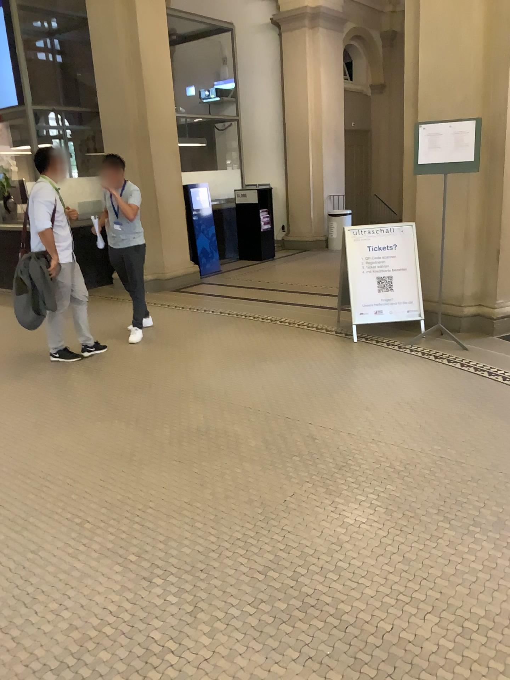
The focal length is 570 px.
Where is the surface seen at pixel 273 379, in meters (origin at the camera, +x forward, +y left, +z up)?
(4.27, -0.13, -0.32)

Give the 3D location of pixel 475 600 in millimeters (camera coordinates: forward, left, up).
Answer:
(2023, -784, -938)

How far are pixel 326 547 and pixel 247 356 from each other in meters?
2.60

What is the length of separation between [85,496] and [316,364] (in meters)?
2.27

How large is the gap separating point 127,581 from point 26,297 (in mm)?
3021

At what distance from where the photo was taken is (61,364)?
488 cm

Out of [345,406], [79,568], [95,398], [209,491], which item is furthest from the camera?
[95,398]

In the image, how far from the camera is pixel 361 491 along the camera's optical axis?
2.74 m

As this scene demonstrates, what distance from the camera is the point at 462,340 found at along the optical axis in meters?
4.88

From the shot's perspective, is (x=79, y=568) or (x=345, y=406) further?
(x=345, y=406)

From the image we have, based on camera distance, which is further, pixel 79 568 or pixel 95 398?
pixel 95 398

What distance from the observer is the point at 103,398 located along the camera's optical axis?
408 centimetres

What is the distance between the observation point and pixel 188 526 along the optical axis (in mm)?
2553

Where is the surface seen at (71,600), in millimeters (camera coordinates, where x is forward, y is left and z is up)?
(2145, 699, -994)

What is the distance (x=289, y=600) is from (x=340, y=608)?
18 cm

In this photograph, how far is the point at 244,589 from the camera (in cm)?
214

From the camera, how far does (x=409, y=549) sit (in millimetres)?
2307

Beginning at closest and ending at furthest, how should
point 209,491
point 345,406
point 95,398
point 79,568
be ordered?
point 79,568 < point 209,491 < point 345,406 < point 95,398

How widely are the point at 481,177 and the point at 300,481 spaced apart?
3.12 meters

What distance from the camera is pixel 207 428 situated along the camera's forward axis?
353cm

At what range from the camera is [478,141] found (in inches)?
175

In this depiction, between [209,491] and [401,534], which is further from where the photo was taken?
[209,491]

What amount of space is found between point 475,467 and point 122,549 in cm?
177
